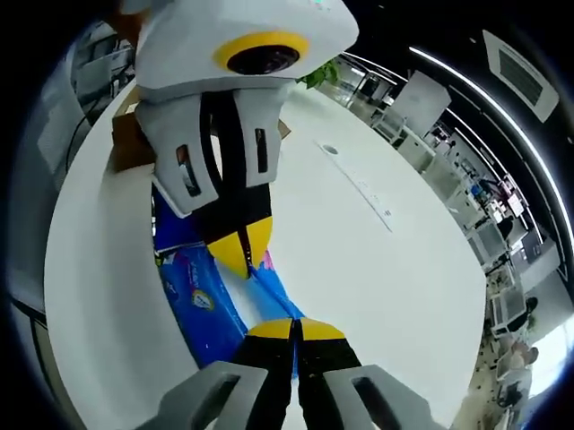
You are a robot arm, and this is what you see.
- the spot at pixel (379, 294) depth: 238 mm
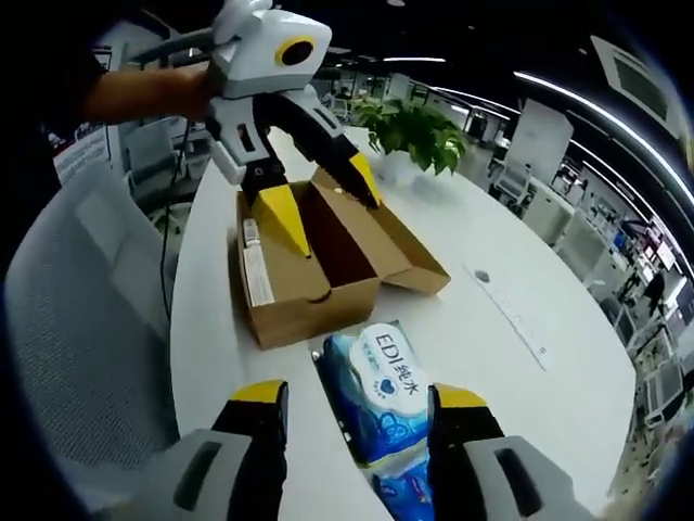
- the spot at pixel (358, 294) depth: 269 mm
